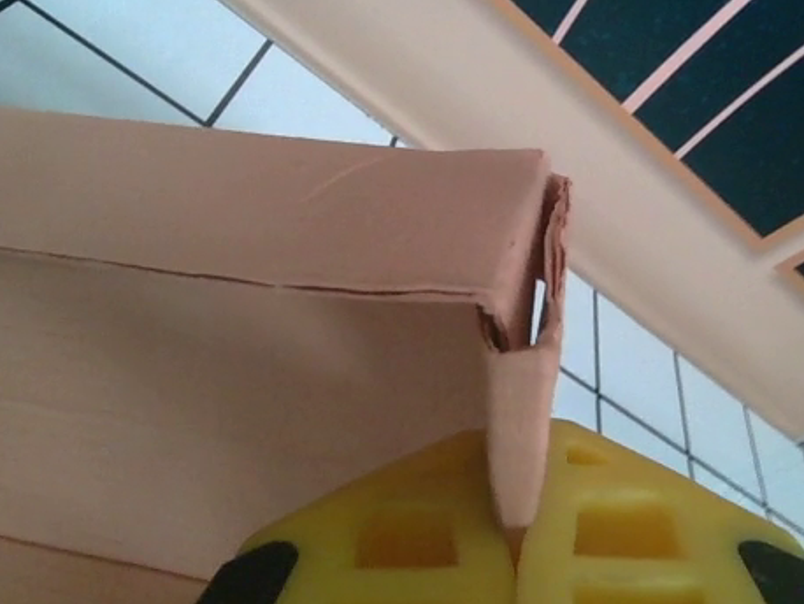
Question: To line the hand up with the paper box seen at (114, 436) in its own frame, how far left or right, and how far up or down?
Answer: 0.079 meters to the left, 0.031 meters down

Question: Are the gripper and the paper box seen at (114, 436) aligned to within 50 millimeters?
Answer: No

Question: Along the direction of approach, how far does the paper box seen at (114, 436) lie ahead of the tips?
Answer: 0.037 meters

